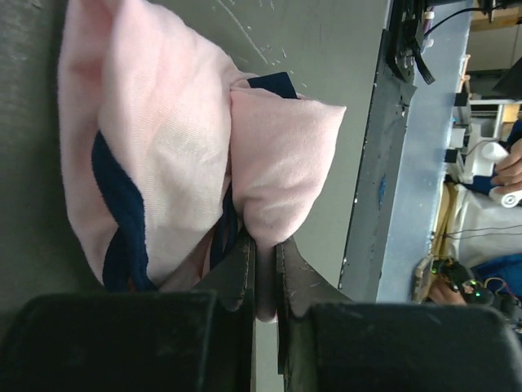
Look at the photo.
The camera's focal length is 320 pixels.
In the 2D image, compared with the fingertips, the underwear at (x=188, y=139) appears higher.
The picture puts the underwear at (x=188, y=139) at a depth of 92 mm.
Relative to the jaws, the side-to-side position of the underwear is 23 mm to the left.
